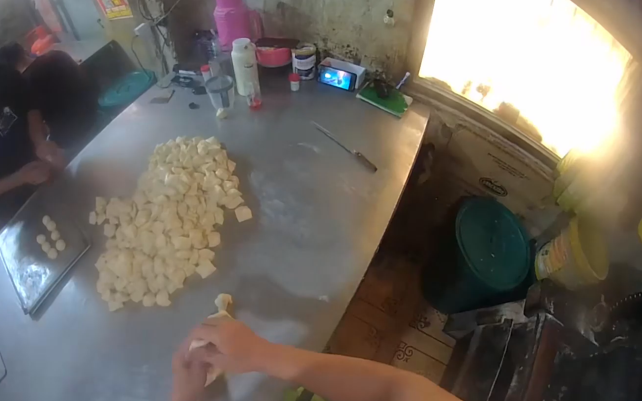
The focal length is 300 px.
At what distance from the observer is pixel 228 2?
0.999 metres

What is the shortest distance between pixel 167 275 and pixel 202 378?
13.07 inches

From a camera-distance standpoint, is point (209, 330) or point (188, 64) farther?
point (188, 64)

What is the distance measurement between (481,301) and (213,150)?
1371 mm

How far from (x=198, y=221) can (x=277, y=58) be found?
78.0 cm

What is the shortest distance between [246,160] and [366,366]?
73.6cm

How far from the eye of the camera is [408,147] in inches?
41.17

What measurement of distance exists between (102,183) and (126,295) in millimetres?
446

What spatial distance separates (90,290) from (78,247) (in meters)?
0.150

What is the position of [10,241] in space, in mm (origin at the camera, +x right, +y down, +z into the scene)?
(-1112, 111, 652)

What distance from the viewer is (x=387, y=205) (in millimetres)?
898

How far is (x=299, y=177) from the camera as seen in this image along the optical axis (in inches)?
36.02

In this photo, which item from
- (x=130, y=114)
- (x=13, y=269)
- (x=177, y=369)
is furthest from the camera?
(x=130, y=114)

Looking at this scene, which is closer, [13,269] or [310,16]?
[13,269]

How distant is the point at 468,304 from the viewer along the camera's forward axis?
1332mm

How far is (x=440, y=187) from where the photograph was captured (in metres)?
1.331

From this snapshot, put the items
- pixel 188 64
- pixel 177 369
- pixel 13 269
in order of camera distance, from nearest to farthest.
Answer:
1. pixel 177 369
2. pixel 13 269
3. pixel 188 64

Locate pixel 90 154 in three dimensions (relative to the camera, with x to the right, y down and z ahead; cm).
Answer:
(-87.7, -21.3, 91.8)

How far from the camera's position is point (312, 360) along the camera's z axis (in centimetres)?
41.5

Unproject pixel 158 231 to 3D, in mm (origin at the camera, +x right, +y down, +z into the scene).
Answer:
(-409, 72, 687)

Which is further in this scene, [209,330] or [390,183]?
[390,183]

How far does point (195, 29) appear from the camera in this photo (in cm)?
124.2

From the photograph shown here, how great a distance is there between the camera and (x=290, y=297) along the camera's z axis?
71.8 centimetres
